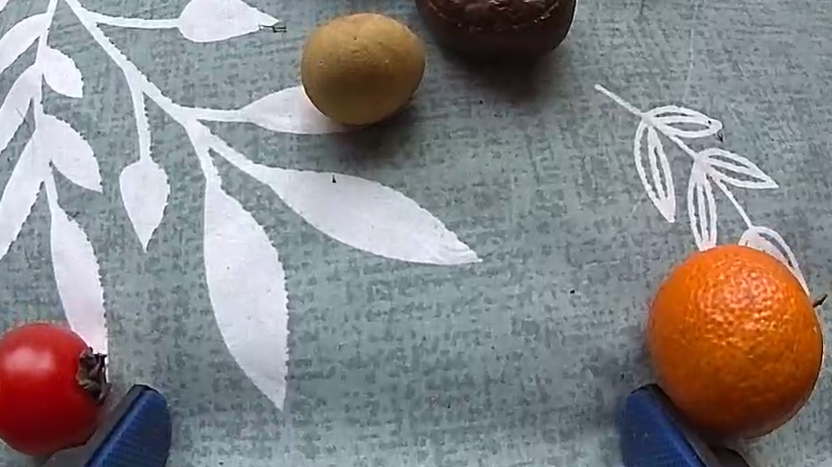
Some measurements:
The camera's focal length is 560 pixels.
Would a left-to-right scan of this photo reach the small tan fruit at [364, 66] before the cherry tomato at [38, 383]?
No

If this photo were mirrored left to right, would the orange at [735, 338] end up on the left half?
Yes

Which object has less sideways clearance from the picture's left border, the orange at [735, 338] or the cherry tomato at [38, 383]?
The cherry tomato

